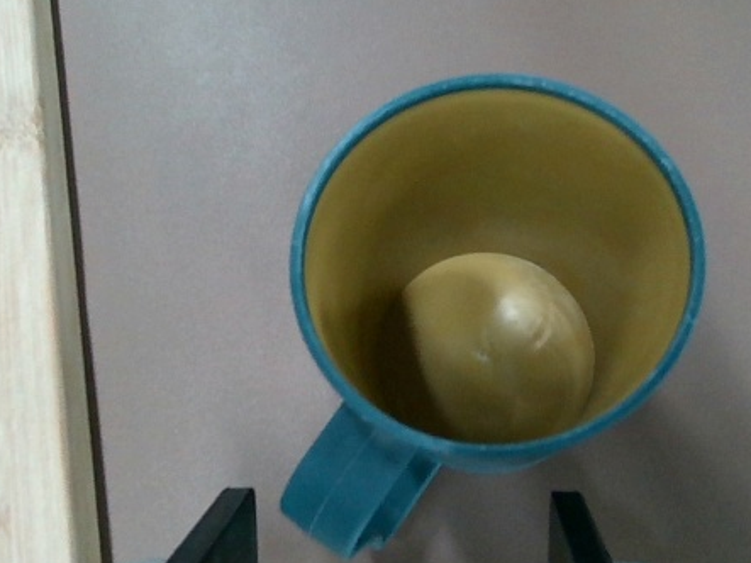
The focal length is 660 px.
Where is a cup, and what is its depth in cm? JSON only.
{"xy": [524, 167], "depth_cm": 17.4}
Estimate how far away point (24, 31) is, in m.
0.26
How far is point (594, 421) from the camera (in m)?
0.12
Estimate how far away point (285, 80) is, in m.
0.27
